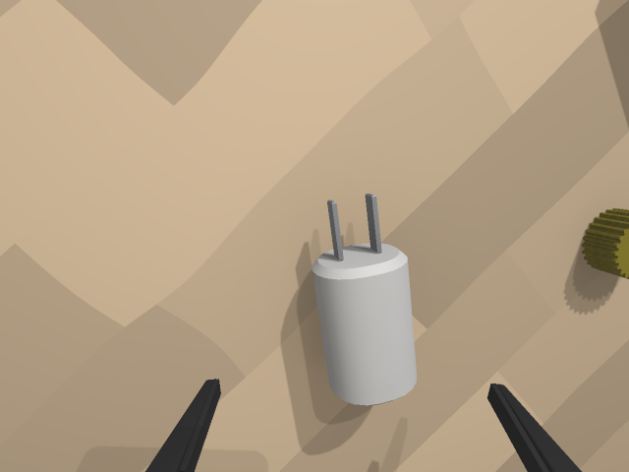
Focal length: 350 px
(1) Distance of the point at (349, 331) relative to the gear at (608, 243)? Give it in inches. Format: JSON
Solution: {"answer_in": 4.4}
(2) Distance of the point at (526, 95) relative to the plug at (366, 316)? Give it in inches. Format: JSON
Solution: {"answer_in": 4.0}
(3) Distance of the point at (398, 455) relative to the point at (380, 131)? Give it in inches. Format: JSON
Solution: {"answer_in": 5.4}
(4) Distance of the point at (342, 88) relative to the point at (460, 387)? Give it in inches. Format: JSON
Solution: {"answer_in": 5.2}
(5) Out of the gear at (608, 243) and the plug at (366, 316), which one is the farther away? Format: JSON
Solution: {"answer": "gear"}
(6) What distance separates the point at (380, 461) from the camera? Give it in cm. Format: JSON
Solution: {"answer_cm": 15.1}
